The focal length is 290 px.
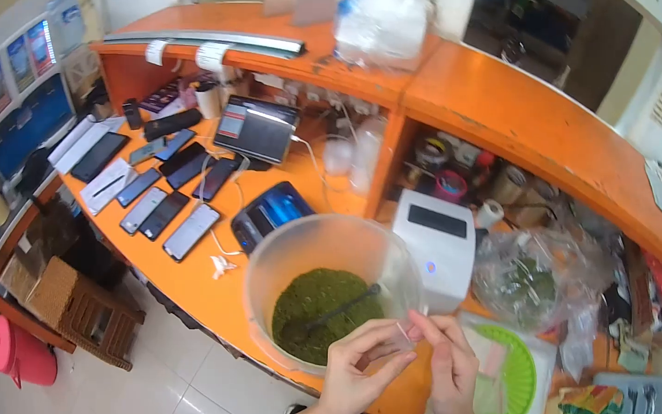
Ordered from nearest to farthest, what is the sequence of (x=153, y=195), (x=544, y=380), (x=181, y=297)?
1. (x=544, y=380)
2. (x=181, y=297)
3. (x=153, y=195)

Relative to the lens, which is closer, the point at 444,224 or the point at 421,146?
the point at 444,224

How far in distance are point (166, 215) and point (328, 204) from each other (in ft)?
1.528

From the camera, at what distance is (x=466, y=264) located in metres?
0.494

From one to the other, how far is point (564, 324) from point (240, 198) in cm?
99.5

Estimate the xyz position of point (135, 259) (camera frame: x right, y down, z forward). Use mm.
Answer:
(-535, 134, 631)

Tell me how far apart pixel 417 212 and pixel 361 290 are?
191mm

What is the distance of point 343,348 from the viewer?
24.0cm

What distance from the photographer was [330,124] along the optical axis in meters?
0.893

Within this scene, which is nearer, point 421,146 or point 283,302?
point 283,302

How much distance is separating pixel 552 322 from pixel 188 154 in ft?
3.843

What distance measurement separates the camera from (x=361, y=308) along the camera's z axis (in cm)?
51.8

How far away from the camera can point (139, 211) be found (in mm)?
704

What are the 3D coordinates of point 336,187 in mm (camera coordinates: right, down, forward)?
(16, -56, 813)

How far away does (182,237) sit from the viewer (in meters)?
0.647

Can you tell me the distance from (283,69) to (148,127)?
0.799m

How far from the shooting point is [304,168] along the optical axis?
831mm

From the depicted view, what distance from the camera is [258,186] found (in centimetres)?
77.7

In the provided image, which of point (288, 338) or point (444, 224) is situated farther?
point (444, 224)

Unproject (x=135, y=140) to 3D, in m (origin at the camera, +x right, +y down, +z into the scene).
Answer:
(-0.767, -0.265, 0.902)

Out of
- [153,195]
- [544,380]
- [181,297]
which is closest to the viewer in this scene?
[544,380]

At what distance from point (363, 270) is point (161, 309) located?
4.159 ft

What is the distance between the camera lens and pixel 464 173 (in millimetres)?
790
